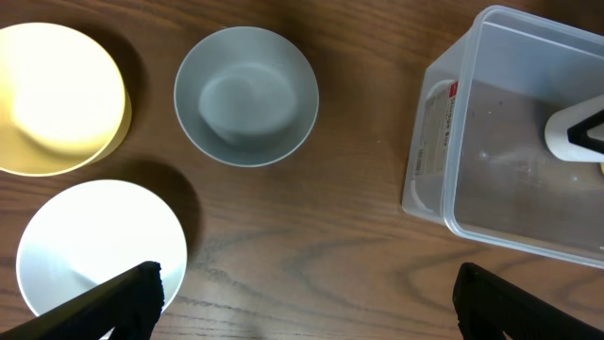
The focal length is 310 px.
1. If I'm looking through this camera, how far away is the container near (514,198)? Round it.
About 13 inches.
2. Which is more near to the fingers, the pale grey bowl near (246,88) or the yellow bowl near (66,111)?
The pale grey bowl.
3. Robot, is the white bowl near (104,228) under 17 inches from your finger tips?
Yes.
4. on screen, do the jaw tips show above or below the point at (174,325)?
Above.
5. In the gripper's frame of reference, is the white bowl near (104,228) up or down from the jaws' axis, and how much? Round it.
Down: 4 inches.
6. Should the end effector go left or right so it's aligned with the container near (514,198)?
Right.
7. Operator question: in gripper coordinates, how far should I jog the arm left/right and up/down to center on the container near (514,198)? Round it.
Right: 9 inches, then down: 4 inches.
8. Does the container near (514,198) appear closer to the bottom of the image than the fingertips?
No.
